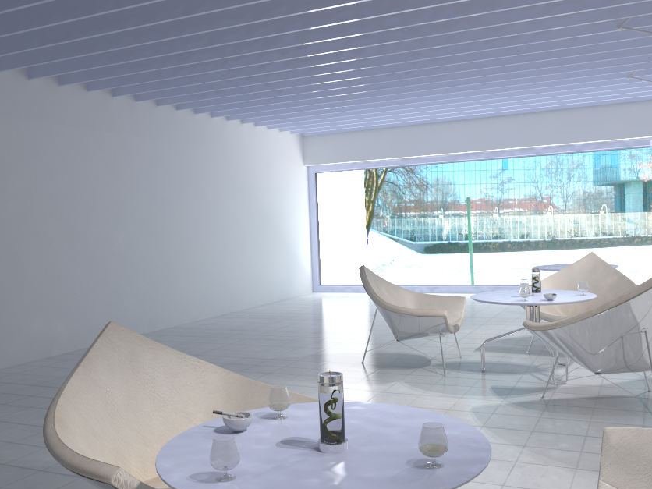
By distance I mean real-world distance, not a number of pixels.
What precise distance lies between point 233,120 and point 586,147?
4.64 m

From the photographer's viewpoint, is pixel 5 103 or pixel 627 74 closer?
pixel 5 103

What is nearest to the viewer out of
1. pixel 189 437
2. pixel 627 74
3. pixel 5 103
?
pixel 189 437

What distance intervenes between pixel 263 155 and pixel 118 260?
130 inches

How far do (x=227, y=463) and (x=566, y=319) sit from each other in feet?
8.71

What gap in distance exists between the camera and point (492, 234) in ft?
37.4

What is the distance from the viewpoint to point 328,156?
10.6 m

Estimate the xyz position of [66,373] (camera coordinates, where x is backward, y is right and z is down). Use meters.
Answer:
(-5.35, -2.03, 1.01)

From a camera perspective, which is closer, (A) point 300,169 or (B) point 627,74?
(B) point 627,74

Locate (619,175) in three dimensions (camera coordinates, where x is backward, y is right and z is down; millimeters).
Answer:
(-10546, 4426, -1033)

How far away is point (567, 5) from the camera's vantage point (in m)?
4.79

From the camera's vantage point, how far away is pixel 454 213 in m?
11.6

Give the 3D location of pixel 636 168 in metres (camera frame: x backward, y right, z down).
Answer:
(-10.45, 4.63, -1.13)

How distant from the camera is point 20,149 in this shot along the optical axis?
5.92m

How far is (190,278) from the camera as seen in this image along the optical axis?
318 inches

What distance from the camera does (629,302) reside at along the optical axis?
351 centimetres

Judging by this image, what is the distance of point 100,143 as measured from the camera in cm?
680

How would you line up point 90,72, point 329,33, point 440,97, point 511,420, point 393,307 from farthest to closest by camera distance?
point 440,97 → point 90,72 → point 329,33 → point 393,307 → point 511,420

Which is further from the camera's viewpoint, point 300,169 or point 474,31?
point 300,169

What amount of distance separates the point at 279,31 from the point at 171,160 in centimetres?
324

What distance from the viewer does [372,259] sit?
40.3 ft

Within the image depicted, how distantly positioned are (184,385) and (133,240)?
488 cm

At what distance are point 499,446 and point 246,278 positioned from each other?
624cm
